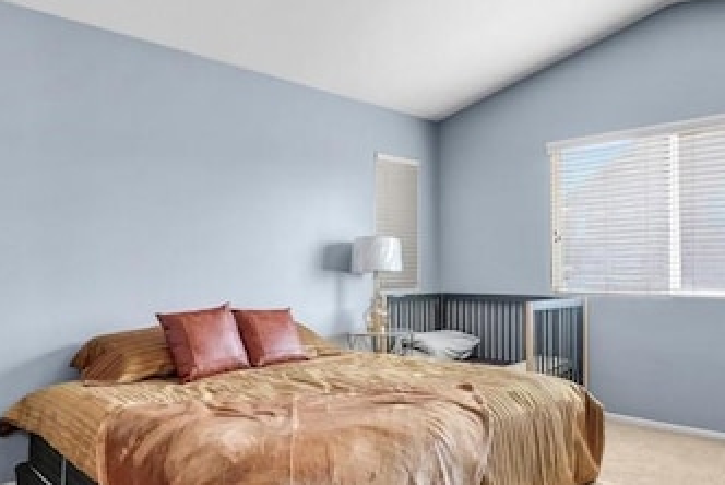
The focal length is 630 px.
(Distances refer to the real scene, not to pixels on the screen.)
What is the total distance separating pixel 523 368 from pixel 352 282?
1.49m

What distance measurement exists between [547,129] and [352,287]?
191 cm

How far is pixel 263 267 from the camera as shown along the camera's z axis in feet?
14.1

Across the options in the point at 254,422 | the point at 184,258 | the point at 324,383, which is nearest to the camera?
the point at 254,422

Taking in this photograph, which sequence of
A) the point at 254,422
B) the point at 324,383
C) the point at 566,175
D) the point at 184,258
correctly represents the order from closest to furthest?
the point at 254,422
the point at 324,383
the point at 184,258
the point at 566,175

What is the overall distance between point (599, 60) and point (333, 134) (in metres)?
2.00

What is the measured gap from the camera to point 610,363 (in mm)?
4291

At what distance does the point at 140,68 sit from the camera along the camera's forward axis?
3754 millimetres

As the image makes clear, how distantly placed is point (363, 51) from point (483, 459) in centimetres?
277

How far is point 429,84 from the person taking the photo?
4.73 m

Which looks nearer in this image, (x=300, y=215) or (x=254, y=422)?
(x=254, y=422)

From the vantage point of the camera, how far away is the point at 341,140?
4770 mm

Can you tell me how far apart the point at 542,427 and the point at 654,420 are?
1838 millimetres

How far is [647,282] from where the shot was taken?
13.6 feet

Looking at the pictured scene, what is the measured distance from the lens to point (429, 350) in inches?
171

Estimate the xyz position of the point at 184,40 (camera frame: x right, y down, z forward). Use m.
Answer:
(-1.03, -1.19, 3.81)

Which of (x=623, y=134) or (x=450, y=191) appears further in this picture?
(x=450, y=191)

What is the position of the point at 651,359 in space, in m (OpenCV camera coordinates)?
(1.97, 0.79, 4.08)

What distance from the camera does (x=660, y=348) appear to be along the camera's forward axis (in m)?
4.04

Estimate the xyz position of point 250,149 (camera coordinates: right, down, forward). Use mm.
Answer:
(-725, -612, 4246)

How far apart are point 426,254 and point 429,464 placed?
334 cm

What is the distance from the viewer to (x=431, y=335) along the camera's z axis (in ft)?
15.1
